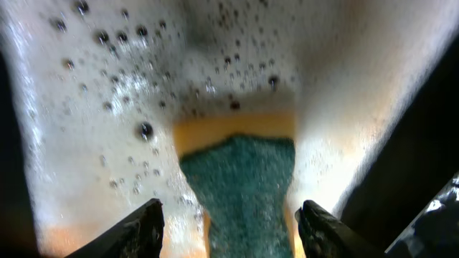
in-hand camera vertical offset from the gripper's centerline to the green sponge	Up 0.3 centimetres.
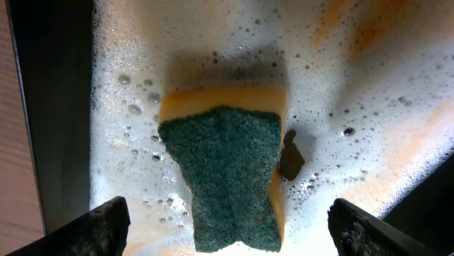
in-hand camera vertical offset from the gripper's centerline to the sponge	Up 3.6 centimetres.
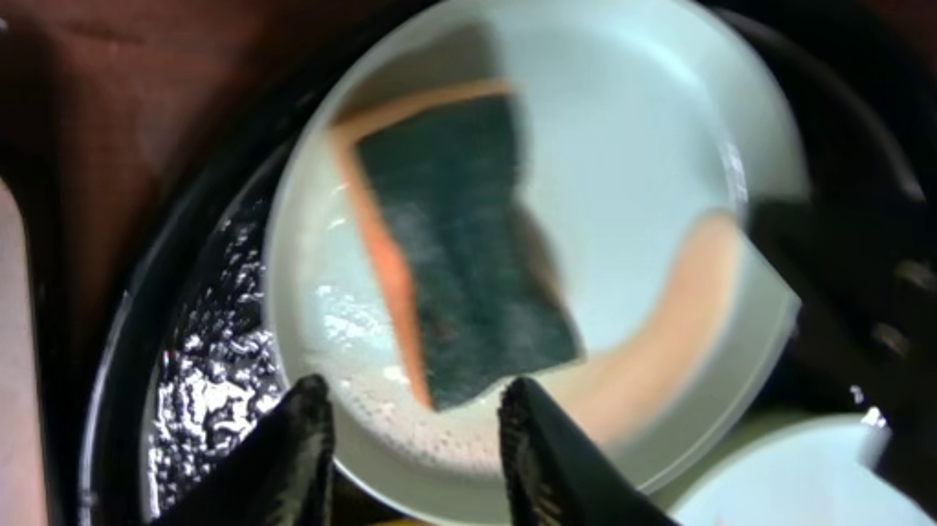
in-hand camera vertical offset from the gripper's centerline to the sponge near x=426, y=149	Up 0.9 centimetres.
